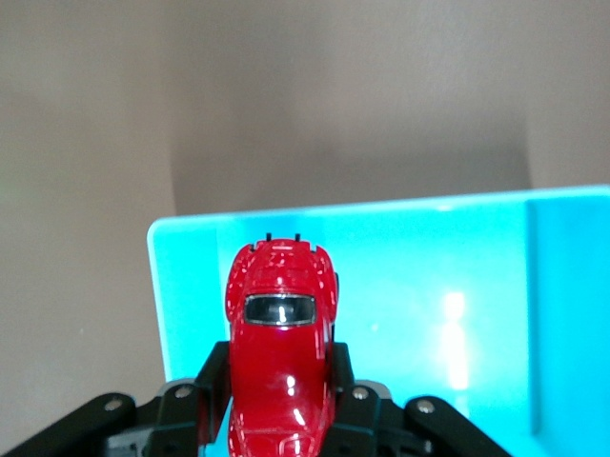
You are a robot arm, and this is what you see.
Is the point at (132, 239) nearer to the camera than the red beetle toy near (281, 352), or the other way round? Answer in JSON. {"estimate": "red beetle toy near (281, 352)"}
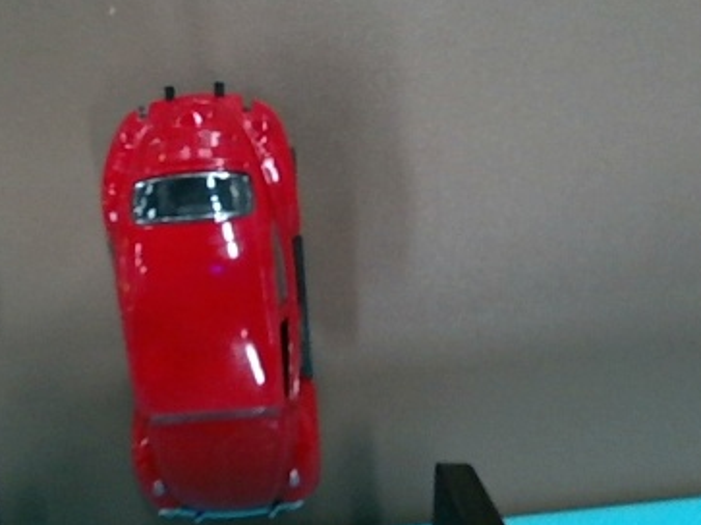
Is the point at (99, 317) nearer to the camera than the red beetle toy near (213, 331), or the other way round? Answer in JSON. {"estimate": "red beetle toy near (213, 331)"}
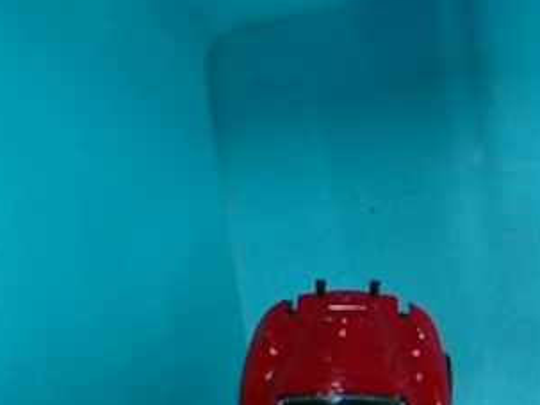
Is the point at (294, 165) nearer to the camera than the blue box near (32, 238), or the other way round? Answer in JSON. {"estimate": "blue box near (32, 238)"}
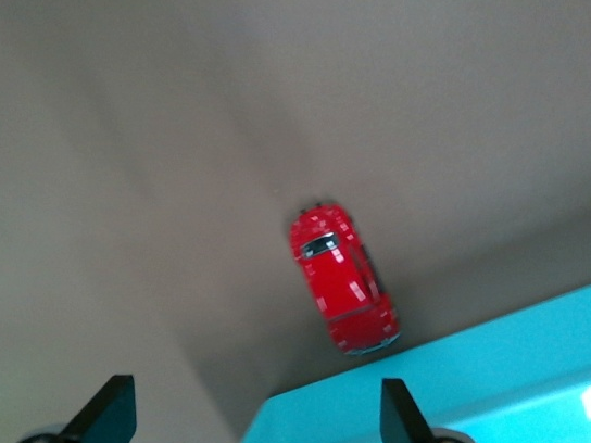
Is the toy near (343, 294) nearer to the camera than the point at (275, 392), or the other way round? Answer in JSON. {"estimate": "toy near (343, 294)"}
